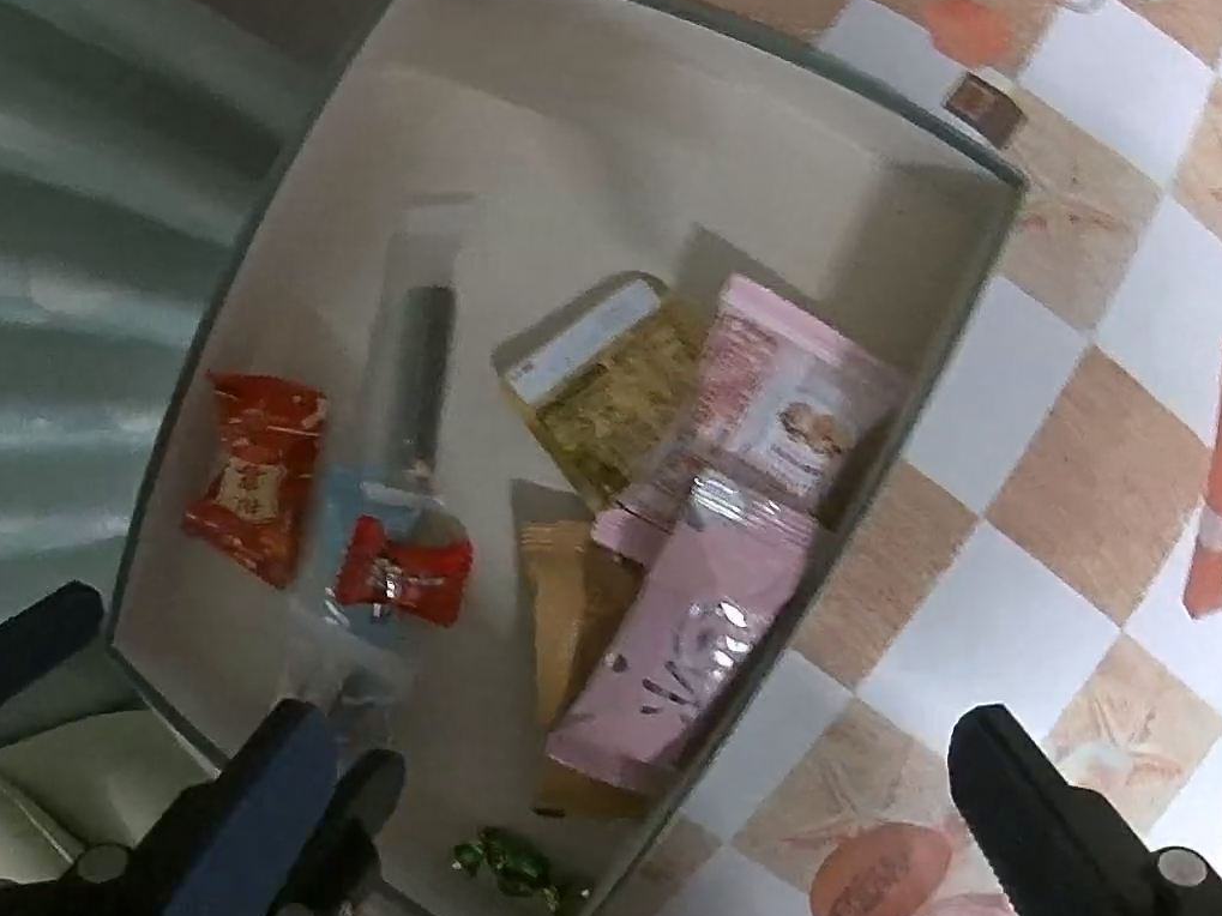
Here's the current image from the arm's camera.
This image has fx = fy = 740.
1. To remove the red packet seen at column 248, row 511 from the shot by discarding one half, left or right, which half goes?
left
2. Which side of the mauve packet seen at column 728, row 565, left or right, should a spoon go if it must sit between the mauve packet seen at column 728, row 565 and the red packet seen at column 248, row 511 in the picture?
left
